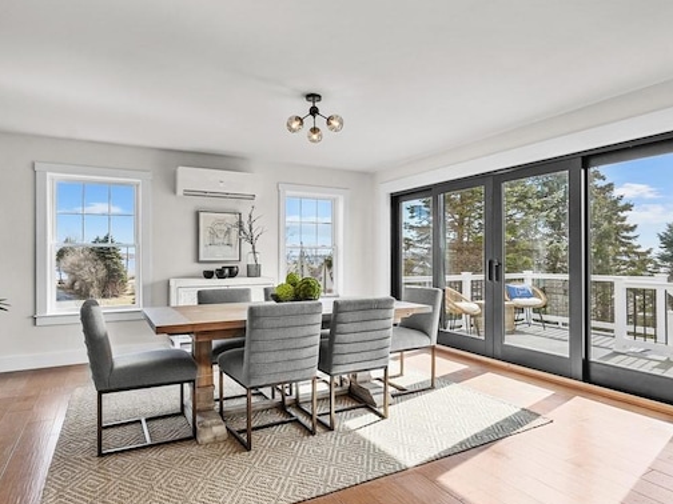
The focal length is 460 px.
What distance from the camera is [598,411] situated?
135 inches

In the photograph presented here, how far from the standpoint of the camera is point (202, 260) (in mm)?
5564

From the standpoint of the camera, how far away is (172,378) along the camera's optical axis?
283 cm

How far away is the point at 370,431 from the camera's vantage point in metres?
3.05

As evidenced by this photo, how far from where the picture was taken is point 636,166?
12.2 feet

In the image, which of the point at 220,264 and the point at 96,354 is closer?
the point at 96,354

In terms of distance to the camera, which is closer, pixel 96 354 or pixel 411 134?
pixel 96 354

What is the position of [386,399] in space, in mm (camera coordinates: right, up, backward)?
(352, -1042, -3276)

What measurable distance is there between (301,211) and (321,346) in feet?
10.9

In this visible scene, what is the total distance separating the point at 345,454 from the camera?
2708 mm

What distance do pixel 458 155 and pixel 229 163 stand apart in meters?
2.78

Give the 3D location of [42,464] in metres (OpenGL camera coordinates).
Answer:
(-1.65, -1.20, -2.59)

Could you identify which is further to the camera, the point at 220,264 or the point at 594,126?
the point at 220,264

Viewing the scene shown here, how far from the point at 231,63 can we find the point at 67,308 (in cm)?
353

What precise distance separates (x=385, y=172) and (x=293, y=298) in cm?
364

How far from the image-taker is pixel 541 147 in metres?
4.31

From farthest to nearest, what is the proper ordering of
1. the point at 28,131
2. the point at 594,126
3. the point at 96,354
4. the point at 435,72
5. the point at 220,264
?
the point at 220,264 > the point at 28,131 > the point at 594,126 > the point at 435,72 > the point at 96,354

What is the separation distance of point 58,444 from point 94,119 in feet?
9.20

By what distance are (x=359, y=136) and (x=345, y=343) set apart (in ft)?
8.41

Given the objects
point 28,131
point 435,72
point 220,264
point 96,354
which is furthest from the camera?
point 220,264

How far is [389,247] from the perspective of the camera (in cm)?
647

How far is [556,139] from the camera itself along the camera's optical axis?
13.7 feet

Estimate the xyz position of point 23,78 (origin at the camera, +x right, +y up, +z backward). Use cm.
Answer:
(-221, 123, -325)
